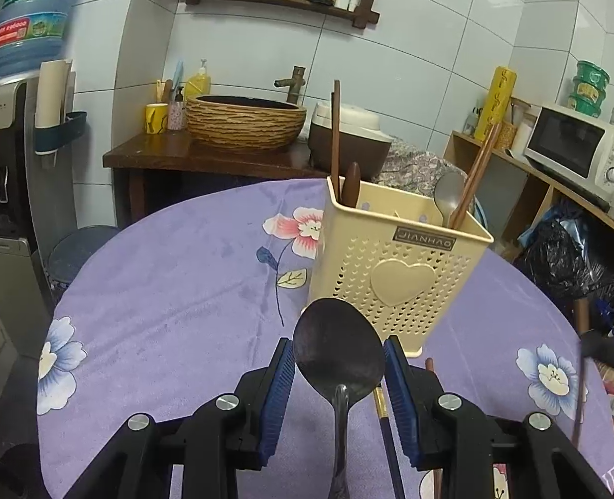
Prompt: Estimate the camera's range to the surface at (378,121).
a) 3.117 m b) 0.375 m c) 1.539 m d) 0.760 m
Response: d) 0.760 m

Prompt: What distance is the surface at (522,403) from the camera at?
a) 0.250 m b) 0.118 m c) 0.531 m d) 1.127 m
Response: a) 0.250 m

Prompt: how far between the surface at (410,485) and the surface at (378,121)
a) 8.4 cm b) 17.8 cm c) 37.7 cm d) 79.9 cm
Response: d) 79.9 cm

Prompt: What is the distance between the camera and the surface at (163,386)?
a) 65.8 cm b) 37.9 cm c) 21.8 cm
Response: c) 21.8 cm

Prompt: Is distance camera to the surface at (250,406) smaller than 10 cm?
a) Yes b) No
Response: a) Yes

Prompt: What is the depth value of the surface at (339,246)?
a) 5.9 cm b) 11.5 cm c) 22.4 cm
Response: c) 22.4 cm

